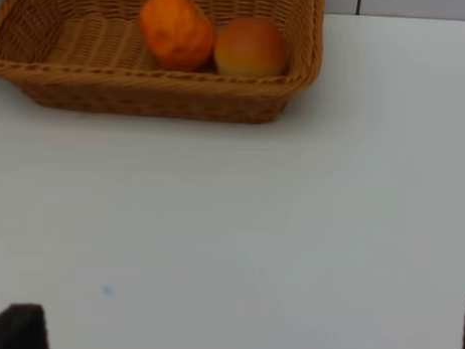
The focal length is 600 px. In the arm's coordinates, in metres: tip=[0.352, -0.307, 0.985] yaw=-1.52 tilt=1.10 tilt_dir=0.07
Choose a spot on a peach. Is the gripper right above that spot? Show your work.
Peach: at (249, 45)
Spot straight below the gripper: below the picture
Offset right in the picture ~ 0.003 m
Offset up in the picture ~ 0.345 m
Picture right, in the arm's axes = (cos(yaw), sin(yaw)) = (cos(-1.52), sin(-1.52)) = (0.051, -0.999)
Picture up, in the arm's axes = (-sin(yaw), cos(yaw)) = (0.999, 0.051)
Move = offset right * picture right + offset up * picture up = 0.003 * (0.051, -0.999) + 0.345 * (0.999, 0.051) = (0.345, 0.015) m
Target = tip + move = (0.352, -0.307) + (0.345, 0.015) = (0.697, -0.292) m
Length of the move = sqrt(0.345**2 + 0.015**2) = 0.345 m
Lined up (within 0.02 m)? 0.345 >= 0.02, so no
